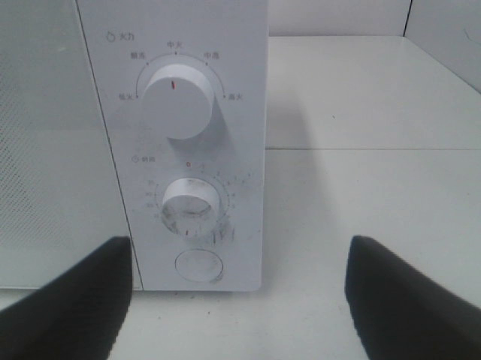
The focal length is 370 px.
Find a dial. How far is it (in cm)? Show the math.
Pixel: (191, 202)
Edge pixels: (188, 237), (193, 178)
Size in pixels = sqrt((193 - 188)^2 + (237 - 178)^2) = 59 px
True size ≈ 3.9 cm
Distance from the camera = focal length * true size / size in pixels = 370 * 3.9 / 59 = 24.5 cm
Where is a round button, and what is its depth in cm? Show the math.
Pixel: (198, 265)
Edge pixels: (175, 265), (222, 265)
Size in pixels = 222 - 175 = 47 px
True size ≈ 3.5 cm
Distance from the camera = focal length * true size / size in pixels = 370 * 3.5 / 47 = 27.6 cm
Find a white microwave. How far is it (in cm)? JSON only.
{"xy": [132, 100], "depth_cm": 21.1}
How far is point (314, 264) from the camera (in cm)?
34.4
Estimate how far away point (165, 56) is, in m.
0.197
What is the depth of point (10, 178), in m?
0.245
